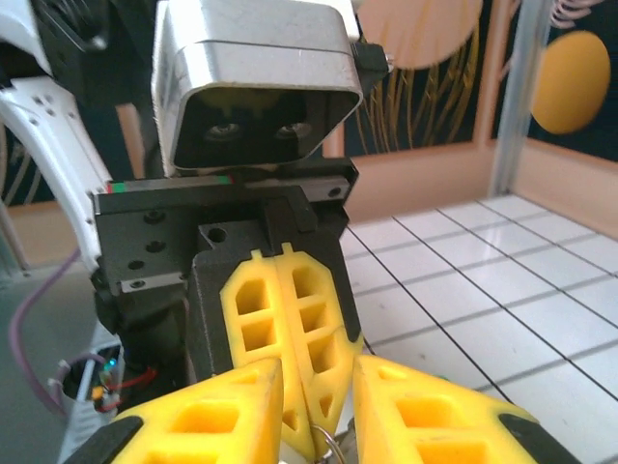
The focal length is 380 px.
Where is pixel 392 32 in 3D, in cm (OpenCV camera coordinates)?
(15.3, -37.2, 69.3)

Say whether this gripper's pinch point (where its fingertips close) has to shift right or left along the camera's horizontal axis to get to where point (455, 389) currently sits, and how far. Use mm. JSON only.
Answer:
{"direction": "right", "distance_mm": 26}

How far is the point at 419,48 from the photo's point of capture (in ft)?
2.363

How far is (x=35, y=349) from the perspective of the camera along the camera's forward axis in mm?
486

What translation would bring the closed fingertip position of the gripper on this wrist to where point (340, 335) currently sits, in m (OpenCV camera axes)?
(0.008, -0.002, 0.031)

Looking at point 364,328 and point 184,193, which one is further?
point 364,328

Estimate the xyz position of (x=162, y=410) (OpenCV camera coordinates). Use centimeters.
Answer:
(-2.6, 3.1, 6.7)

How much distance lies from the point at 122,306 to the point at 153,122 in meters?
0.247

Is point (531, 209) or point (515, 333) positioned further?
point (531, 209)

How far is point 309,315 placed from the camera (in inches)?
4.94

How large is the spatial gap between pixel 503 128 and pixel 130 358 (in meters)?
0.844

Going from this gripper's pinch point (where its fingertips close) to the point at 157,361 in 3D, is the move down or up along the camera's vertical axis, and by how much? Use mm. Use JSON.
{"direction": "down", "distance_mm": 105}

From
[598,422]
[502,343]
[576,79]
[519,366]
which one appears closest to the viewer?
[598,422]

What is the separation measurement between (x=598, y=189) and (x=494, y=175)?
0.221m

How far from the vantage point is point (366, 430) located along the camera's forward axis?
73 mm

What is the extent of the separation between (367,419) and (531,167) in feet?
3.020

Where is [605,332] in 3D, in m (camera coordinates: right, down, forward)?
(0.364, 0.117, 0.462)

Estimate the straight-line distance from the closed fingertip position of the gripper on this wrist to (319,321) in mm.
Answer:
36

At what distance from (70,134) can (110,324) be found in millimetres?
194

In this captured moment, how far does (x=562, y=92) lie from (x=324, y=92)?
850 millimetres

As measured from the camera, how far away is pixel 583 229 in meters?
0.686

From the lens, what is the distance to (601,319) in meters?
0.481

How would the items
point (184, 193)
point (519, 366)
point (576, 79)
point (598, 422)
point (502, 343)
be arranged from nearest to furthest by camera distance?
point (184, 193) → point (598, 422) → point (519, 366) → point (502, 343) → point (576, 79)

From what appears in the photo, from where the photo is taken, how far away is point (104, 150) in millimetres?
625

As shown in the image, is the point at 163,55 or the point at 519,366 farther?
the point at 519,366

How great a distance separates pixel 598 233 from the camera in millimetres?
672

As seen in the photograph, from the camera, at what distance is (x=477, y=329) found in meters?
0.479
